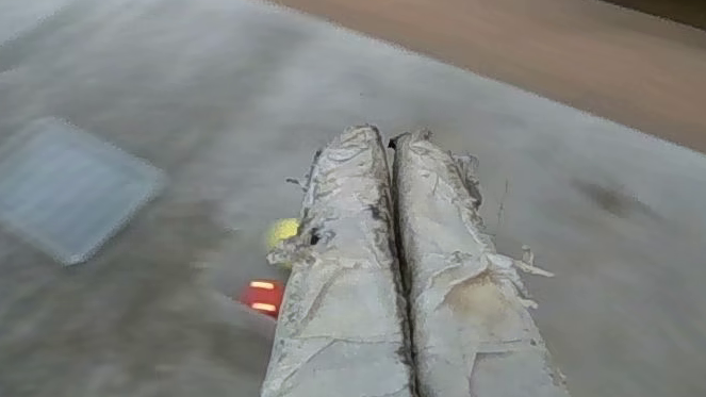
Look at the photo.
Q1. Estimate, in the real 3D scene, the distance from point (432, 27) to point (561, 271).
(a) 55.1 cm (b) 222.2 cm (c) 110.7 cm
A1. a

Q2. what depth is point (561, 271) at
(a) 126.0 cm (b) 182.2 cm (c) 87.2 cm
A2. c

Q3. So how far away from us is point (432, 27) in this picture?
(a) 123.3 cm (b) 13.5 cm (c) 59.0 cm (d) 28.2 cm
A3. a

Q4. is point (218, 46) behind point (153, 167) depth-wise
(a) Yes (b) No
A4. a

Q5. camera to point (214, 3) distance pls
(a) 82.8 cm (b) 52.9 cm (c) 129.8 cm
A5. c

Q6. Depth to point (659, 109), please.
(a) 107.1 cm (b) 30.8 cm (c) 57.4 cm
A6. a

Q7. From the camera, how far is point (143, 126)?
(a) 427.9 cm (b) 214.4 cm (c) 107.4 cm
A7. c

